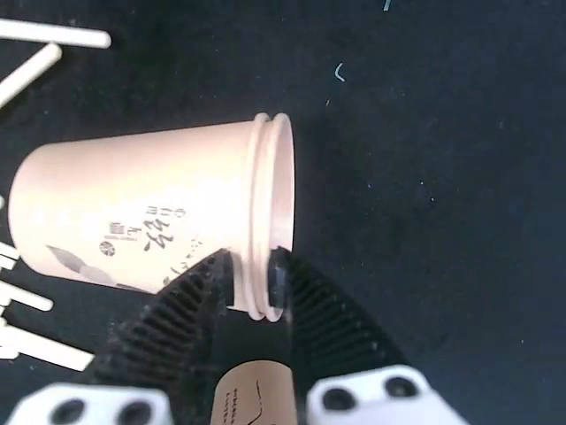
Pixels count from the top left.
- distance camera to the spot at (x=56, y=374): 21.8 cm
- the paper cup seen at (x=151, y=213) range from camera: 13.4 cm
- the spot at (x=178, y=257) distance from viewpoint: 13.8 cm
- deeper object, the spot at (x=129, y=369) vs the spot at (x=49, y=257): the spot at (x=49, y=257)
- larger camera distance the spot at (x=332, y=42) or the spot at (x=497, y=141): the spot at (x=497, y=141)
- the spot at (x=220, y=105) depth from viewpoint: 17.8 cm
- straight-line distance the paper cup seen at (x=151, y=213) to the spot at (x=332, y=42): 10.7 cm
